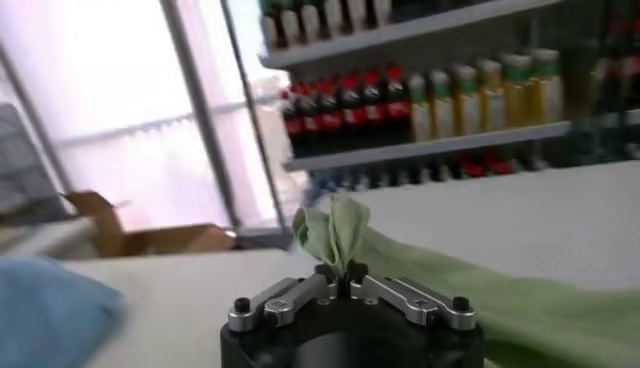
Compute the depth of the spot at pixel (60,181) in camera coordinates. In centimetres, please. 222.9 centimetres.
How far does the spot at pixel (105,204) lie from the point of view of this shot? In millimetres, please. 2089 millimetres.
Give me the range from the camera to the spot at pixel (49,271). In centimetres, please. 36.0 centimetres.
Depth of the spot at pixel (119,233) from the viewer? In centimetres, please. 211.4 centimetres.
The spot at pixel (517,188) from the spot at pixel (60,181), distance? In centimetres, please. 270.3 centimetres.
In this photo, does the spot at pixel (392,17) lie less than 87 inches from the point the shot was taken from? Yes.
